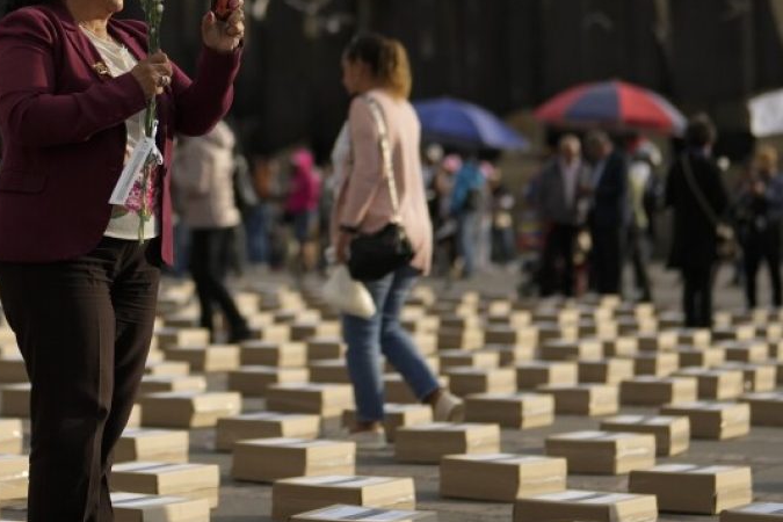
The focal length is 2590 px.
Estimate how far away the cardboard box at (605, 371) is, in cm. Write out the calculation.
Edges: (578, 371), (633, 371)
Actual size ≈ 26.0 cm
Apparent size = 633 - 578 = 55 px
Depth = focal length * actual size / apparent size = 2590 * 26.0 / 55 = 1224.4 cm
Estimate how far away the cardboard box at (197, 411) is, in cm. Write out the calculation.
Edges: (141, 411), (241, 411)
Actual size ≈ 37.8 cm
Apparent size = 241 - 141 = 100 px
Depth = focal length * actual size / apparent size = 2590 * 37.8 / 100 = 979.0 cm
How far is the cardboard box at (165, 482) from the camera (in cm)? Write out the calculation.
Edges: (111, 478), (219, 486)
Actual size ≈ 30.0 cm
Apparent size = sqrt((219 - 111)^2 + (486 - 478)^2) = 108 px
Depth = focal length * actual size / apparent size = 2590 * 30.0 / 108 = 719.4 cm
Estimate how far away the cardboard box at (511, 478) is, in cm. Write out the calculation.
Edges: (439, 478), (567, 478)
Actual size ≈ 38.2 cm
Apparent size = 567 - 439 = 128 px
Depth = focal length * actual size / apparent size = 2590 * 38.2 / 128 = 773.0 cm
